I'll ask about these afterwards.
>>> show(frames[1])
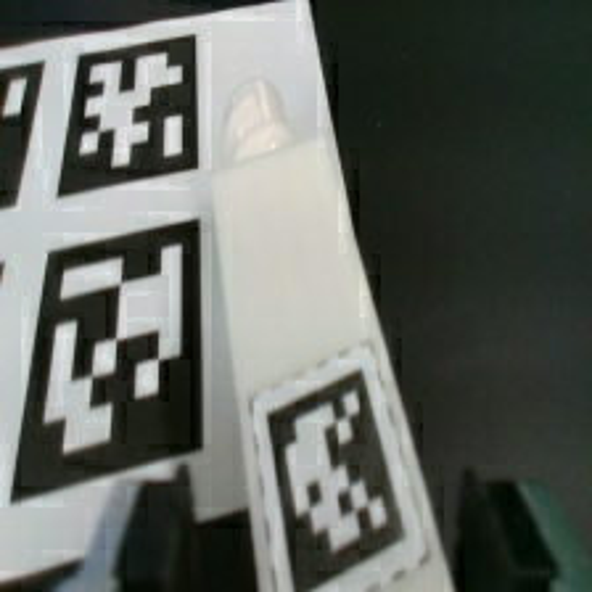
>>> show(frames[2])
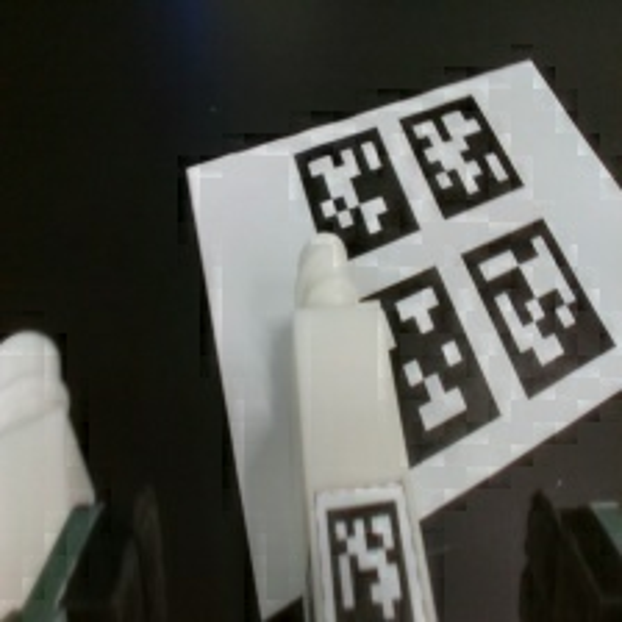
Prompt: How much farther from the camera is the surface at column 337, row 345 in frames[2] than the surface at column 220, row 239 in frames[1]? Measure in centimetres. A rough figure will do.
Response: 5 cm.

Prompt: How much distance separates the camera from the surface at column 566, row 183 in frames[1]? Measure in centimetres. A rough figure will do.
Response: 14 cm.

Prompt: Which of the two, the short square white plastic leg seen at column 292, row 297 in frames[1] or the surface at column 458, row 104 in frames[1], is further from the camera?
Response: The surface at column 458, row 104 in frames[1].

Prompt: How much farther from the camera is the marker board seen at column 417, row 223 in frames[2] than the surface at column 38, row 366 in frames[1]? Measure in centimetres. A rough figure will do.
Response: 9 cm.

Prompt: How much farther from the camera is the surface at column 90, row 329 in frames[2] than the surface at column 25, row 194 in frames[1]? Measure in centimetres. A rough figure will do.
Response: 3 cm.

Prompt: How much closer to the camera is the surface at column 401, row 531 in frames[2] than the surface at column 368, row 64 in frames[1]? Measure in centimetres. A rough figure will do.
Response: 5 cm.

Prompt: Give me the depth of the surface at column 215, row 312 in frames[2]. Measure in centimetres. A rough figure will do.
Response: 18 cm.

